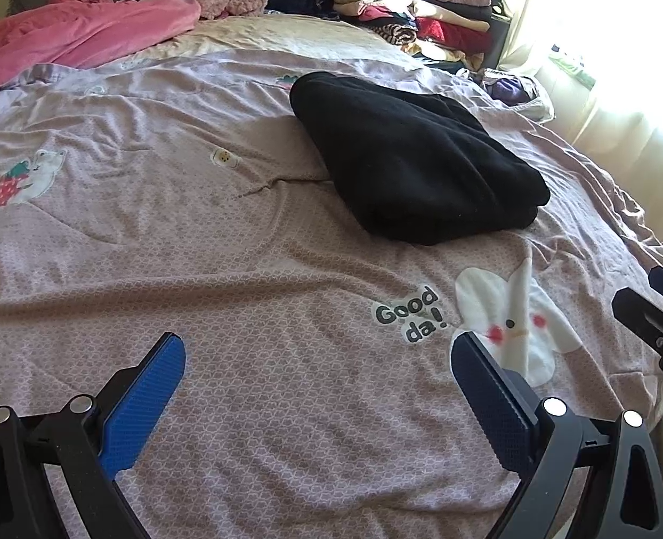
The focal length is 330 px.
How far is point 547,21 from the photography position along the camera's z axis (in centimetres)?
110.5

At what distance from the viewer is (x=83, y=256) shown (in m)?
0.179

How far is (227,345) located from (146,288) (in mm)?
58

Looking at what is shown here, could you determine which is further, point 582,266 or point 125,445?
point 582,266

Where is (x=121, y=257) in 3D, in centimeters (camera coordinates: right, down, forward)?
(-13.9, -0.6, 18.5)

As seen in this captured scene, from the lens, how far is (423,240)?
0.788ft

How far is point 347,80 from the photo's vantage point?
32.9cm

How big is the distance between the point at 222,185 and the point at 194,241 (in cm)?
6.9

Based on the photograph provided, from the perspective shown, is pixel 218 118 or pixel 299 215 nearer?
pixel 299 215

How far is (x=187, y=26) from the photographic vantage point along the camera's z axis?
796mm

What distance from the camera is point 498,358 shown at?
0.619 ft

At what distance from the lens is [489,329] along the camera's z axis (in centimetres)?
20.1

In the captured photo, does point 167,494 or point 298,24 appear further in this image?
point 298,24

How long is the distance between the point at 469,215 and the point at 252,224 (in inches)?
6.37

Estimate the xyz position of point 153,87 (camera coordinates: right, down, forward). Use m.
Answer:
(-0.247, -0.251, 0.358)

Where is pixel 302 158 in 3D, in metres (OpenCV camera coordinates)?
(-0.027, -0.106, 0.300)

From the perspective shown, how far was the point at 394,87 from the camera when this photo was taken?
0.466 m

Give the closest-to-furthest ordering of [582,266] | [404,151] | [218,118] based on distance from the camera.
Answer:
[404,151], [582,266], [218,118]

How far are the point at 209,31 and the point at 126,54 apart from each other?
0.394 metres

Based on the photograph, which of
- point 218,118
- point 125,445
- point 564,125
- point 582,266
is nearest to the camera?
point 125,445

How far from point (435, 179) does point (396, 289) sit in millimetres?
87

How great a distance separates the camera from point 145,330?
15.5 cm

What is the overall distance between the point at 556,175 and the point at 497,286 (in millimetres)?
327
